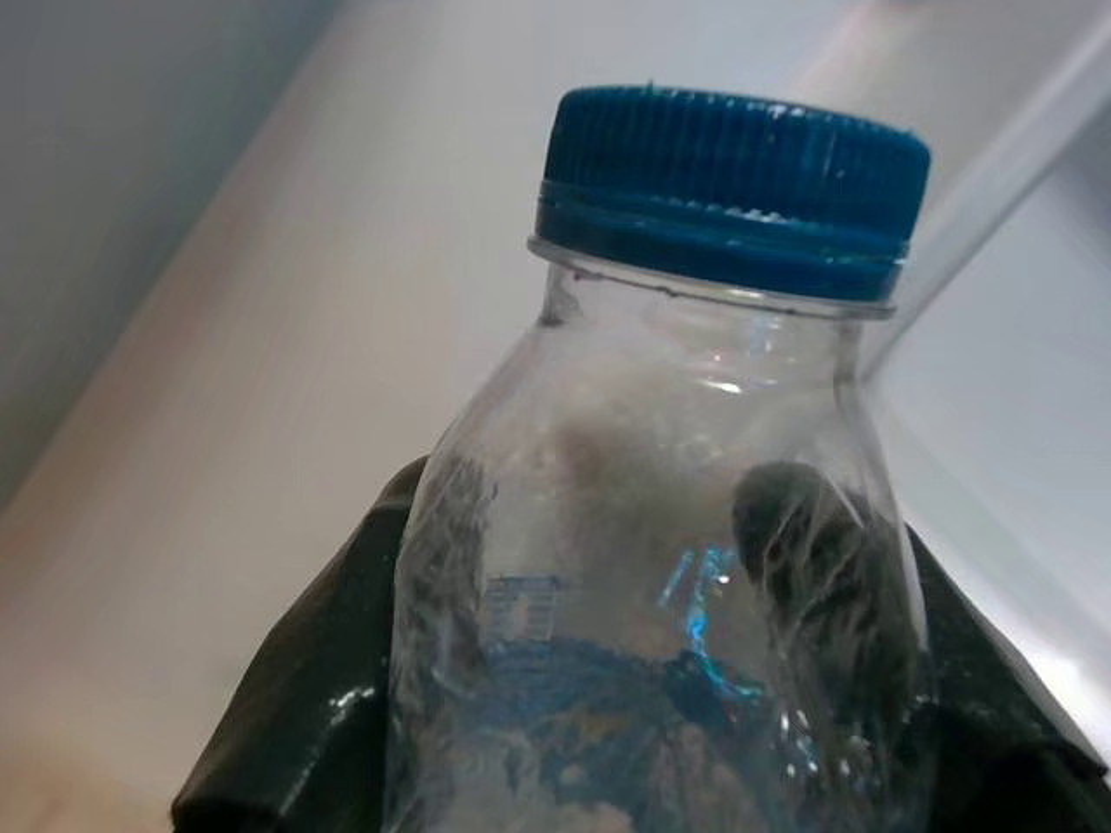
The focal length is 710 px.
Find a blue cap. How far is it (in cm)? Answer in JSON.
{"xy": [761, 195], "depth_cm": 5.8}
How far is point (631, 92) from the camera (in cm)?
6.2
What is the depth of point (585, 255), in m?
0.07
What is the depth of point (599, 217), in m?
0.06
